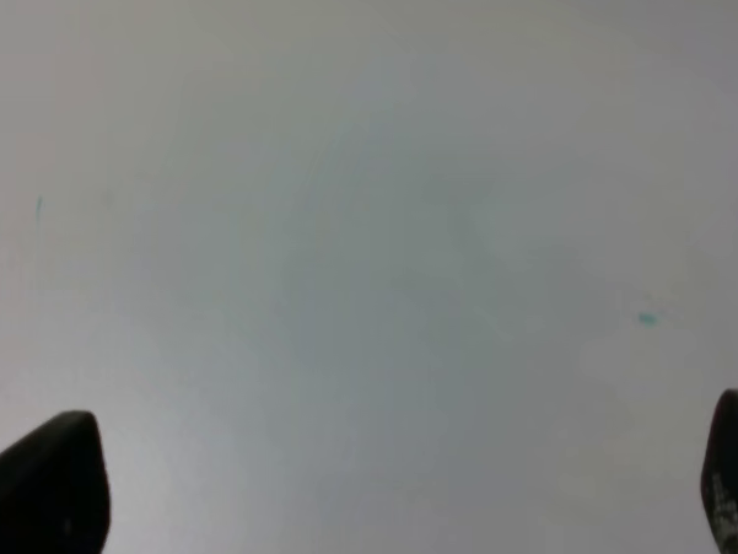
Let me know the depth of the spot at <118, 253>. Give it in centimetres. Approx. 42.2 centimetres
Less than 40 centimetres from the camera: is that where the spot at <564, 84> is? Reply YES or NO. NO
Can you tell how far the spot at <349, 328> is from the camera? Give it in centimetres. Approx. 40.1 centimetres
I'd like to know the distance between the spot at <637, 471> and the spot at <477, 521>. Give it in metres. Approx. 0.083 metres
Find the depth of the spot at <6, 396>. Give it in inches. Approx. 14.9 inches
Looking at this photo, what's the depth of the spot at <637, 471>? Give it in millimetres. Approx. 366 millimetres
